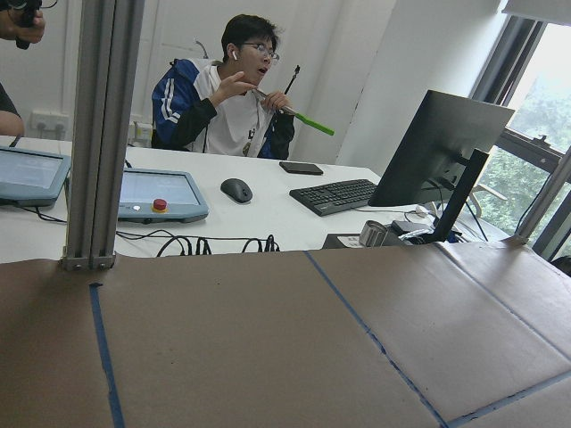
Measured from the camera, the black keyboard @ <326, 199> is 104.5 cm away.
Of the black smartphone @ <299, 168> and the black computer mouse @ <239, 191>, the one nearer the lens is the black computer mouse.
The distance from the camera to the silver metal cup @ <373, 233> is 84.7 cm.
